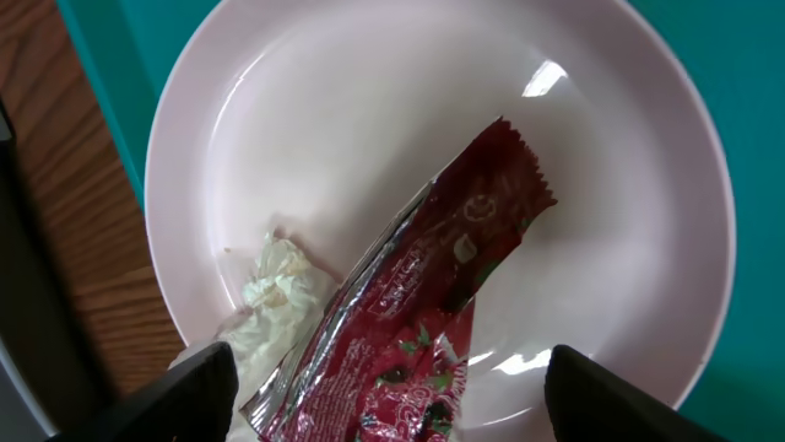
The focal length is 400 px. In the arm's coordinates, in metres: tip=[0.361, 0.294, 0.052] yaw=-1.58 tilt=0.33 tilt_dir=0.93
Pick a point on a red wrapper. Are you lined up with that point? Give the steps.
Red wrapper: pixel (374, 391)
Going straight down, the gripper lands at: (409, 321)
Offset right in the picture ~ -0.011 m
Offset up in the picture ~ -0.024 m
Picture right, in the arm's axes = (cos(yaw), sin(yaw)) = (cos(-1.58), sin(-1.58)) = (-0.009, -1.000)
Picture up, in the arm's axes = (-sin(yaw), cos(yaw)) = (1.000, -0.009)
Move = offset right * picture right + offset up * picture up = -0.011 * (-0.009, -1.000) + (-0.024) * (1.000, -0.009) = (-0.024, 0.011) m
Target = tip + move = (0.361, 0.294) + (-0.024, 0.011) = (0.337, 0.305) m
Distance to move = sqrt((-0.024)**2 + 0.011**2) = 0.026 m
Lined up (within 0.02 m)? 0.026 >= 0.02, so no
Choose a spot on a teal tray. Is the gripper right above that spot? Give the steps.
Teal tray: pixel (724, 34)
Going straight down, the gripper lands at: (409, 321)
Offset right in the picture ~ 0.079 m
Offset up in the picture ~ 0.082 m
Picture right, in the arm's axes = (cos(yaw), sin(yaw)) = (cos(-1.58), sin(-1.58)) = (-0.009, -1.000)
Picture up, in the arm's axes = (-sin(yaw), cos(yaw)) = (1.000, -0.009)
Move = offset right * picture right + offset up * picture up = 0.079 * (-0.009, -1.000) + 0.082 * (1.000, -0.009) = (0.081, -0.080) m
Target = tip + move = (0.361, 0.294) + (0.081, -0.080) = (0.442, 0.214) m
Distance to move = sqrt(0.081**2 + (-0.080)**2) = 0.114 m
Lined up (within 0.02 m)? 0.114 >= 0.02, so no
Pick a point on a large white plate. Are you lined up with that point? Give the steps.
Large white plate: pixel (331, 93)
Going straight down, the gripper lands at: (409, 321)
Offset right in the picture ~ -0.038 m
Offset up in the picture ~ 0.067 m
Picture right, in the arm's axes = (cos(yaw), sin(yaw)) = (cos(-1.58), sin(-1.58)) = (-0.009, -1.000)
Picture up, in the arm's axes = (-sin(yaw), cos(yaw)) = (1.000, -0.009)
Move = offset right * picture right + offset up * picture up = -0.038 * (-0.009, -1.000) + 0.067 * (1.000, -0.009) = (0.067, 0.037) m
Target = tip + move = (0.361, 0.294) + (0.067, 0.037) = (0.428, 0.331) m
Distance to move = sqrt(0.067**2 + 0.037**2) = 0.077 m
Lined up (within 0.02 m)? 0.077 >= 0.02, so no
